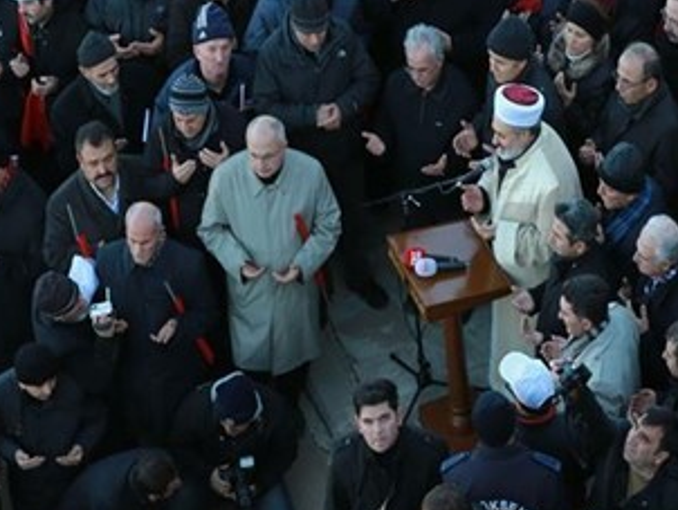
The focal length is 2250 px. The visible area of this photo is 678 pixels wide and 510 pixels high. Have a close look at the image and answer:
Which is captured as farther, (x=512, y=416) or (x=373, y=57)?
(x=373, y=57)

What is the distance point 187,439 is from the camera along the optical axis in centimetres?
1026

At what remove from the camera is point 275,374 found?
35.7ft

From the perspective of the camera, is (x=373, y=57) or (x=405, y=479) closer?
(x=405, y=479)

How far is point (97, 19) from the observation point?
11647 millimetres

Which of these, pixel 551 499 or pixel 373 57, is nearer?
pixel 551 499

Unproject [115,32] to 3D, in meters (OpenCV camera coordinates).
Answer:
(-1.14, -1.14, 11.59)

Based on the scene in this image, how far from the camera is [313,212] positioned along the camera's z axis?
10507 mm

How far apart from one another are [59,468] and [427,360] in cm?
223

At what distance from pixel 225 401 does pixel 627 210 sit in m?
1.96

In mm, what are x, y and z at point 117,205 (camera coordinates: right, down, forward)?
(-1029, -230, 10538)

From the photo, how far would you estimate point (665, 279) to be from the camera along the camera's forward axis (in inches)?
374

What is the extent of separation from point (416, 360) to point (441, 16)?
1744 millimetres

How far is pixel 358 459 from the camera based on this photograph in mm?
9195

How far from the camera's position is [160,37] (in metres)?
11.5

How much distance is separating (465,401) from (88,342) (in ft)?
5.92

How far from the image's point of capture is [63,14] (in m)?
11.6

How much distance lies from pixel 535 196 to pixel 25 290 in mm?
2596

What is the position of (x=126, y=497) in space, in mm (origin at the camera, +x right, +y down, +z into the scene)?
(-909, 1040, 9707)

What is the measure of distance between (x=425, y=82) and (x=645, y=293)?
1775 millimetres

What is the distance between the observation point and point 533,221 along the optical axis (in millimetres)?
10050
